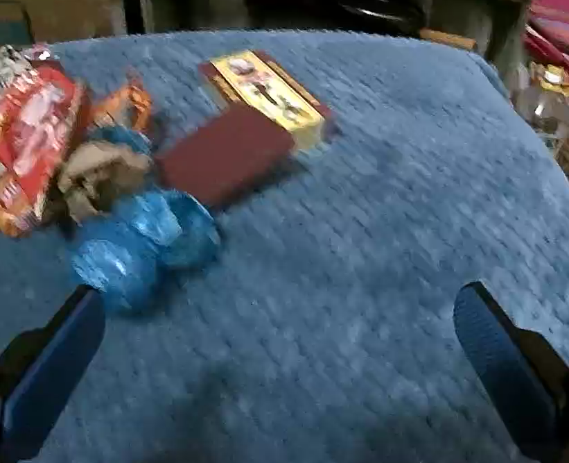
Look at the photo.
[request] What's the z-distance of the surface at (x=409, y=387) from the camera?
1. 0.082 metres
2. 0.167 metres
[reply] 2. 0.167 metres
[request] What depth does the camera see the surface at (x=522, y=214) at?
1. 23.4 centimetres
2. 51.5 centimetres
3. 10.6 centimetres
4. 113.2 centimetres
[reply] 1. 23.4 centimetres
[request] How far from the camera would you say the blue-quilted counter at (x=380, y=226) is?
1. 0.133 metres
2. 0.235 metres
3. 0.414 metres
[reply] 2. 0.235 metres
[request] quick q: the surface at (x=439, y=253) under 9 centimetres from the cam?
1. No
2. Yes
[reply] 1. No
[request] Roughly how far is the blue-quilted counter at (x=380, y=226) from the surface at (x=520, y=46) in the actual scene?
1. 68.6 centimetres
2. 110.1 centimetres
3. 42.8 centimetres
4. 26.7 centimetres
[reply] 1. 68.6 centimetres
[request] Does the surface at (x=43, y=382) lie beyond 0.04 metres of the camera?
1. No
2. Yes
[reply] 2. Yes
